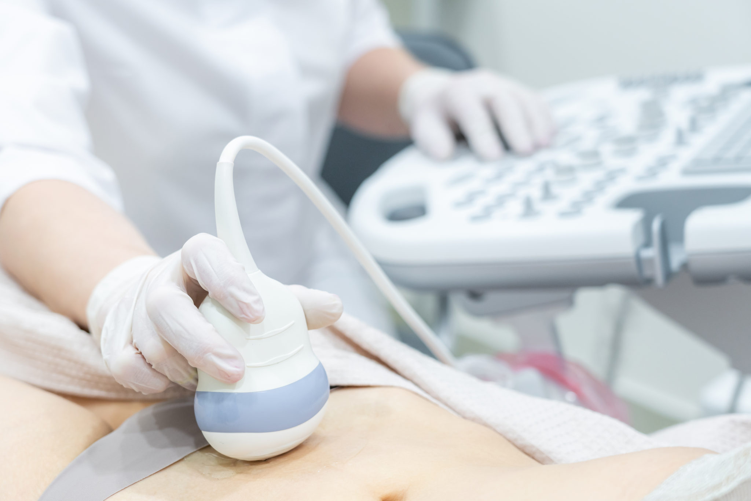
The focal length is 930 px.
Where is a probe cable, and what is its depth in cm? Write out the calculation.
Location: (341, 230)
Opposite edges: (237, 138), (454, 366)
Span in pixels = sqrt((454 - 237)**2 + (366 - 138)**2) = 315 px
Actual span ~ 19.4 cm
Depth = focal length * actual span / span in pixels = 930 * 19.4 / 315 = 57.3 cm
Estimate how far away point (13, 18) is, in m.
0.735
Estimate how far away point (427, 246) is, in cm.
70.9
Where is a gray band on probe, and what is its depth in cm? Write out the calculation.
Location: (263, 405)
Opposite edges: (196, 419), (328, 394)
Span in pixels = sqrt((328 - 196)**2 + (419 - 394)**2) = 134 px
Actual span ~ 6.9 cm
Depth = focal length * actual span / span in pixels = 930 * 6.9 / 134 = 47.9 cm
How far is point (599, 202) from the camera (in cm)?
70.6
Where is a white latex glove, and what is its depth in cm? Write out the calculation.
Location: (172, 317)
Opposite edges: (91, 333), (334, 294)
Span in pixels = sqrt((334 - 91)**2 + (333 - 294)**2) = 246 px
Actual span ~ 13.2 cm
Depth = focal length * actual span / span in pixels = 930 * 13.2 / 246 = 49.9 cm
